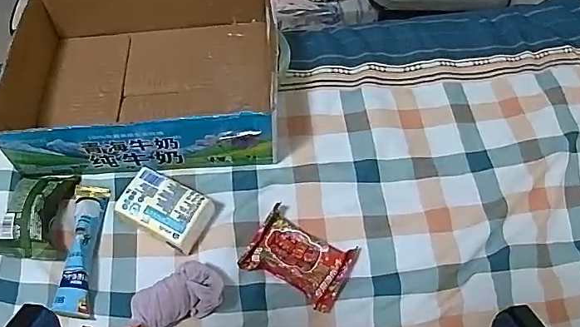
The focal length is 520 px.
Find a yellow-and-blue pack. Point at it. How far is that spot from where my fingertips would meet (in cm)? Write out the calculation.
Where the fingertips would meet: at (277, 301), depth ≈ 12.9 cm
Yellow-and-blue pack: at (164, 211), depth ≈ 52.4 cm
Ahead = object depth - fingertip depth = 52.4 - 12.9 = 39.5 cm
Right of the fingertips ≈ -11.4 cm
Down from the fingertips ≈ 1.7 cm
Total distance = sqrt(ahead^2 + right^2 + down^2) = sqrt(39.5^2 + (-11.4)^2 + 1.7^2) = 41.1 cm
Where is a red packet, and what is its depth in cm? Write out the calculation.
Position in the image: (297, 257)
Opposite edges: (255, 234), (344, 283)
Span in the image = sqrt((344 - 255)^2 + (283 - 234)^2) = 102 px
True span ≈ 10.4 cm
Depth = focal length * true span / span in the image = 520 * 10.4 / 102 = 53.0 cm
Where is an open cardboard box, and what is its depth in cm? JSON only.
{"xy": [146, 62], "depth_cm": 68.0}
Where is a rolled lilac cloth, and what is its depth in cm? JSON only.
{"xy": [181, 297], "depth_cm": 48.8}
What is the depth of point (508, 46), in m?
0.675
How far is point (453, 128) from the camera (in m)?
0.611
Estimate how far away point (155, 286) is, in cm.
48.7
